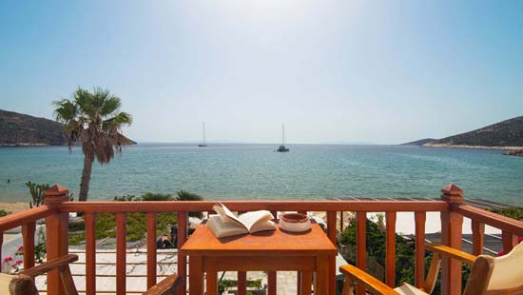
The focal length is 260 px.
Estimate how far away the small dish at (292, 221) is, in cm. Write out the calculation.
Edges: (278, 222), (311, 222)
True span ≈ 20.4 cm
Apparent span = 311 - 278 = 33 px
Distance from the camera = focal length × true span / apparent span = 260 × 20.4 / 33 = 160.7 cm
